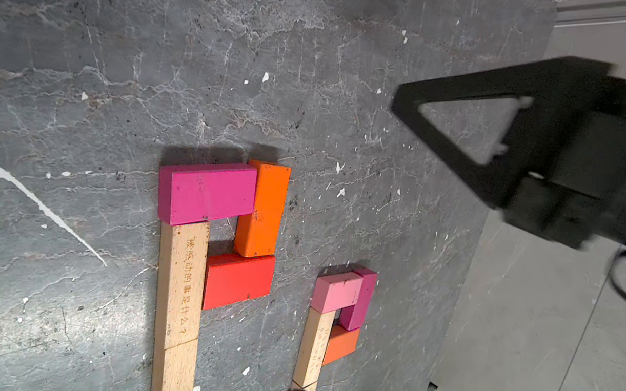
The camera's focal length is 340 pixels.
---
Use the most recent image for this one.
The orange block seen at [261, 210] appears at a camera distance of 227 millimeters.
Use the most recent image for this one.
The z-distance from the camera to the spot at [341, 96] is 288 millimeters.
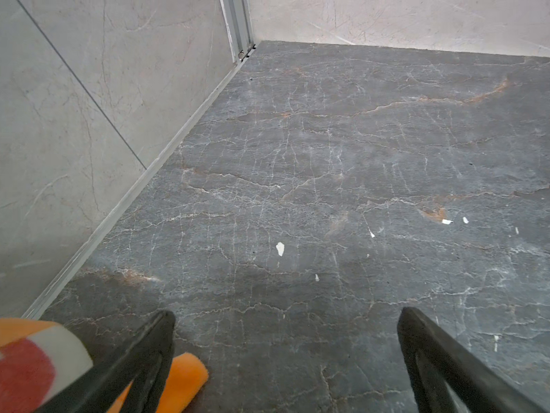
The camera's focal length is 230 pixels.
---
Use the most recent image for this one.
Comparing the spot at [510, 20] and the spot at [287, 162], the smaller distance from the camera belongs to the spot at [287, 162].
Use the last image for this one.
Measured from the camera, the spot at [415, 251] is 162 millimeters away.
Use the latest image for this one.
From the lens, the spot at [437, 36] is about 315 millimeters away.
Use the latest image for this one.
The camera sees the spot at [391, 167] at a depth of 205 millimeters.
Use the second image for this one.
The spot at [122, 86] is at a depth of 257 millimeters.
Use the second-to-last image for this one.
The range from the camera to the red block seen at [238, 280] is 225 millimeters.
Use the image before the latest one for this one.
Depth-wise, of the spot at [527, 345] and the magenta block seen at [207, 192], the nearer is the magenta block seen at [207, 192].
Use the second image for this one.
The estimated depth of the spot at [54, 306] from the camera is 175 millimeters.
